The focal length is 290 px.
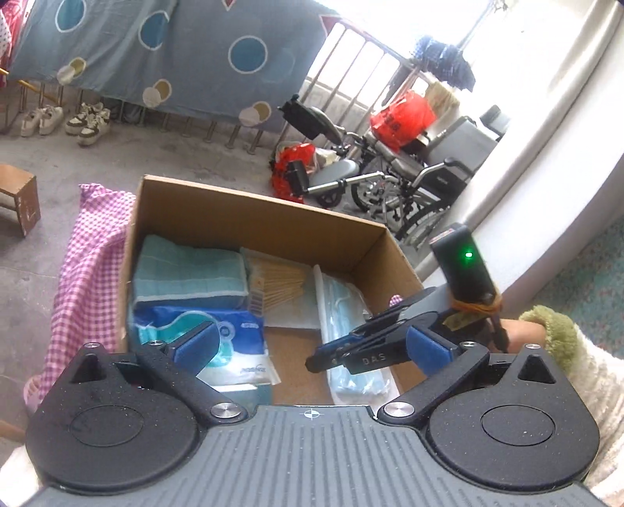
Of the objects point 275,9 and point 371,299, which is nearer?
point 371,299

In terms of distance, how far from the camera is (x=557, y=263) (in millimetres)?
906

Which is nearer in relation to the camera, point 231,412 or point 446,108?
point 231,412

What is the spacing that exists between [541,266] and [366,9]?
65.70 inches

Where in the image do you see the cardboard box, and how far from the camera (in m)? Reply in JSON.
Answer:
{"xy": [250, 218], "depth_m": 0.355}

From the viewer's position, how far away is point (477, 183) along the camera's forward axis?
1.037 metres

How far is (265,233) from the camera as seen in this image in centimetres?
38.1

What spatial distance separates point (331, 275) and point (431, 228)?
39.48 inches

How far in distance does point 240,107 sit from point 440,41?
112.4 cm

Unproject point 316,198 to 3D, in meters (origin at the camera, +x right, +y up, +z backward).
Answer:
(0.019, 0.341, -1.673)

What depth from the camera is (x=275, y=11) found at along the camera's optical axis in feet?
3.479

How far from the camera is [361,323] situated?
0.419m

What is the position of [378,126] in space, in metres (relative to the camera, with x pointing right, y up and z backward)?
(0.318, 0.631, -1.287)

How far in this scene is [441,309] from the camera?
21.7 centimetres

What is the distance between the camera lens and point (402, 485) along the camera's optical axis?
37 millimetres

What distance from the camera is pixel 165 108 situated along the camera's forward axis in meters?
1.284

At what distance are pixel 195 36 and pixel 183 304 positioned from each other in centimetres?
143.3

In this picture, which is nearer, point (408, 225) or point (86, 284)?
point (86, 284)

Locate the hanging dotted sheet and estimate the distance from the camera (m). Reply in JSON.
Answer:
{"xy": [164, 51], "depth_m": 1.041}
